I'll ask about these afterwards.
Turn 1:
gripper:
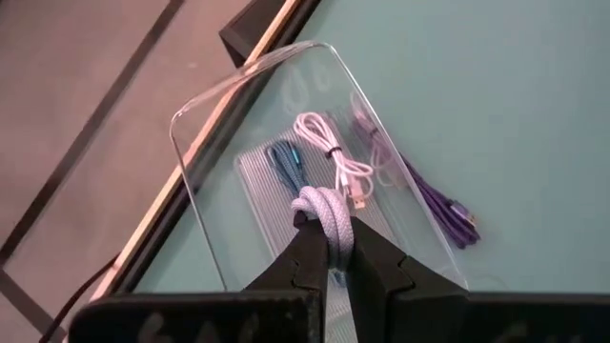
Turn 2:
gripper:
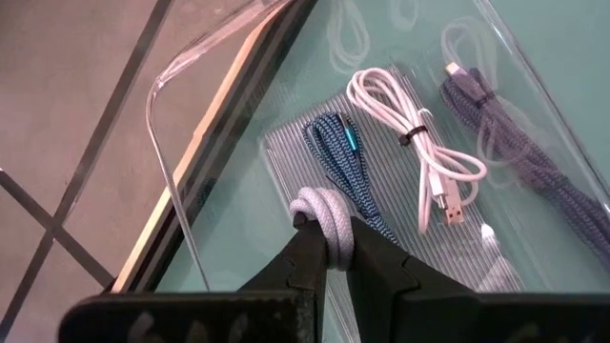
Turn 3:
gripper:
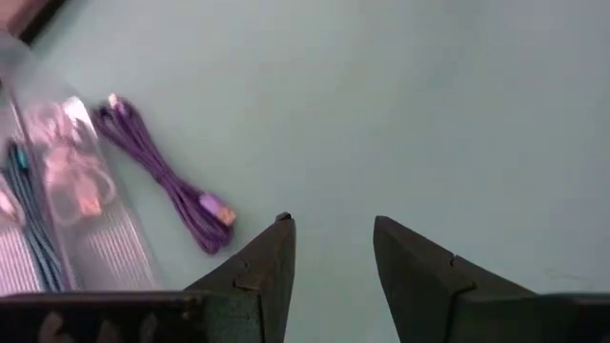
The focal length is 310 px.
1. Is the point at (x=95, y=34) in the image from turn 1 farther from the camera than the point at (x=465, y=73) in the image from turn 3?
yep
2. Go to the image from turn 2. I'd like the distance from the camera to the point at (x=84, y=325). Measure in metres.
0.035m
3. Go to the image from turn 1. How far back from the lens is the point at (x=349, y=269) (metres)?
0.088m
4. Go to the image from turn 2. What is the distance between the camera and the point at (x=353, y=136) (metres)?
0.221m
